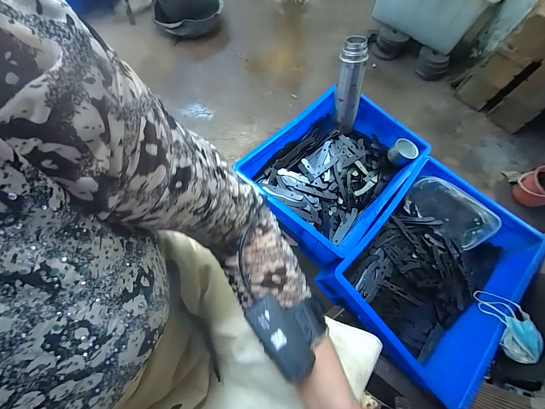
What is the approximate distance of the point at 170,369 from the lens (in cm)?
34.2

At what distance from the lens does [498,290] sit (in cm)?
54.0

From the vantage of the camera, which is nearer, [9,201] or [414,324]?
[9,201]

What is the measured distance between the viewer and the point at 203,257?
1.208 feet

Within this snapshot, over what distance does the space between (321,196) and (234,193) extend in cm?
38.6

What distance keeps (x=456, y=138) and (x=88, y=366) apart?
2206 millimetres

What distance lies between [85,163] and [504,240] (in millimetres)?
790

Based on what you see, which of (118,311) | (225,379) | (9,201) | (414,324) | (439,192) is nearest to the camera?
(9,201)

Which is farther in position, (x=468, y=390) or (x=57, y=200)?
(x=468, y=390)

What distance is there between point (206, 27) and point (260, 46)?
40.5 centimetres

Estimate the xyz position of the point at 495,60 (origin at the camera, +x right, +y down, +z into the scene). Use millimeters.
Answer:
(1399, -904, 1526)

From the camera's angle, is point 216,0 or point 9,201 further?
point 216,0

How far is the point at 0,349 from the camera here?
124 millimetres

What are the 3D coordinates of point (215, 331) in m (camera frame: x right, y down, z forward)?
(-0.081, 0.178, 0.344)

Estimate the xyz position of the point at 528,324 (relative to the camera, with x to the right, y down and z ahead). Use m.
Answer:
(0.448, 0.210, 0.426)

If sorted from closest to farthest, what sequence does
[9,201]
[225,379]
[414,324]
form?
[9,201] < [225,379] < [414,324]

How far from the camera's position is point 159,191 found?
0.546ft

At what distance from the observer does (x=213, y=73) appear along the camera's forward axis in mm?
1668

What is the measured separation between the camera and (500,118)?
1.68 metres

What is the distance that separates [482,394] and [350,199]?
423mm

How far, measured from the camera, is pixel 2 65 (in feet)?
0.30

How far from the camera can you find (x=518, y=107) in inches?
62.10

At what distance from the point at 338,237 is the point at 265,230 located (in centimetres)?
37.2
